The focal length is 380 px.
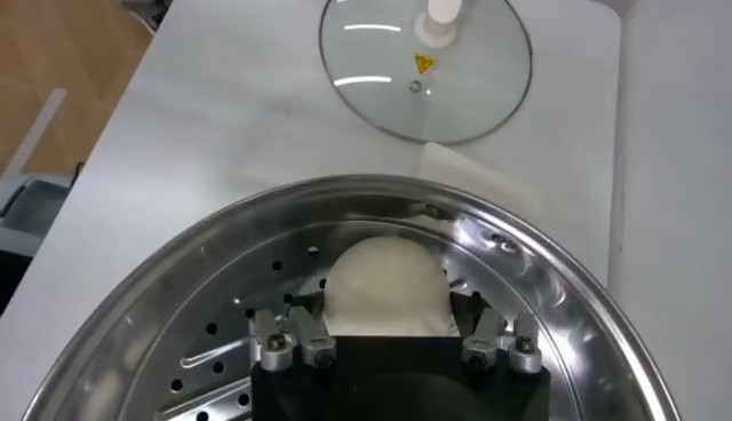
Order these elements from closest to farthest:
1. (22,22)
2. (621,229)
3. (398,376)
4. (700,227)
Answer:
(398,376) < (700,227) < (621,229) < (22,22)

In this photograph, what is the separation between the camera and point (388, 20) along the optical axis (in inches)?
18.71

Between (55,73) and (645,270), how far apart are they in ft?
5.47

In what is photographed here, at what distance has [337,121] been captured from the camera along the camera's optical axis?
44.8 centimetres

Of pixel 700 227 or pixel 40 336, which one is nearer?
pixel 40 336

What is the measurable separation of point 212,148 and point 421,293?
308mm

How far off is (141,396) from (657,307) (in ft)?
1.57

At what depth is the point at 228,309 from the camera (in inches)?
9.25

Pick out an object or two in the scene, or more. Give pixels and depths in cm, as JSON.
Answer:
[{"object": "steamed baozi", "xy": [386, 290], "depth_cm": 23.2}]

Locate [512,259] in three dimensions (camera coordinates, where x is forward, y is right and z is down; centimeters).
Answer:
(22.2, 8.4, 2.6)

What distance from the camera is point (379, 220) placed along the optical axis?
24.3cm

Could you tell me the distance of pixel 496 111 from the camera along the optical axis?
0.46m

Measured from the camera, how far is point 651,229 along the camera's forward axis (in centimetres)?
42.2

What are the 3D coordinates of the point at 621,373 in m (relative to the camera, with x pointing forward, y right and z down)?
(0.187, 0.125, 0.079)

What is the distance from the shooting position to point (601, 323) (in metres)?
0.19

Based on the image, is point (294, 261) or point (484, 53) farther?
point (484, 53)

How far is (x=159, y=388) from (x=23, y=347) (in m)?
0.24

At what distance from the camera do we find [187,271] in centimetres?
19.8
